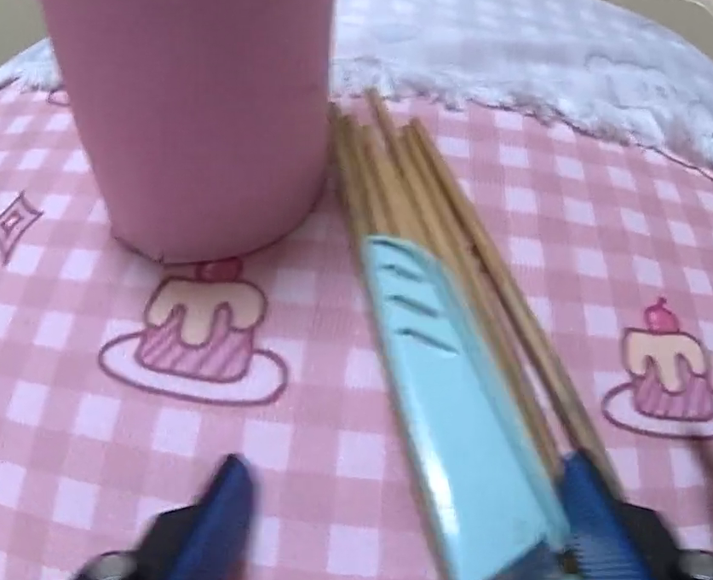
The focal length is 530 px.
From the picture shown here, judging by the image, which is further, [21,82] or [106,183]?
[21,82]

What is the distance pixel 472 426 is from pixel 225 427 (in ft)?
0.204

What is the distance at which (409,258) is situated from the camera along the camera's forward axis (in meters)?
0.150

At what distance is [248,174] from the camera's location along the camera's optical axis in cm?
13.8

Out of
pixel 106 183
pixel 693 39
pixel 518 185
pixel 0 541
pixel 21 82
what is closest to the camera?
pixel 0 541

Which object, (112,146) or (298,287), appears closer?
(112,146)

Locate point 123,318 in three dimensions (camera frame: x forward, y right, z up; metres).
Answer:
(0.145, -0.069, -0.007)

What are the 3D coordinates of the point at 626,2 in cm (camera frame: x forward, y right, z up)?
(60.2, 37.5, 42.5)

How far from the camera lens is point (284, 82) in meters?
0.124

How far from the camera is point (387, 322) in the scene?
0.455 feet

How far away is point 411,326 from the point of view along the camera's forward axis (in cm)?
13.6

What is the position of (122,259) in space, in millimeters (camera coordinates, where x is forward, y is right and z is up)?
(157, -76, 11)

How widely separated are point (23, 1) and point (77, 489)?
107.4cm

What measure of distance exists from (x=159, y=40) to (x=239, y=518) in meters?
0.105

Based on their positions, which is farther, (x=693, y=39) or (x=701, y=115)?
(x=693, y=39)

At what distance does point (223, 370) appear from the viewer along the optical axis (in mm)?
138

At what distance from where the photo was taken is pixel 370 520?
11.7 cm

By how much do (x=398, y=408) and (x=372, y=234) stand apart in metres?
0.056

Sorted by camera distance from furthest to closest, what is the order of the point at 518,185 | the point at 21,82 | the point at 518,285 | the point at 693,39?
the point at 693,39 > the point at 21,82 > the point at 518,185 > the point at 518,285

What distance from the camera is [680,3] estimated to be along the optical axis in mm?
543

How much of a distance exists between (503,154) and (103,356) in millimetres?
160

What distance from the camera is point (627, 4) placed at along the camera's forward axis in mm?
604

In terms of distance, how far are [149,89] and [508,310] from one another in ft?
0.384
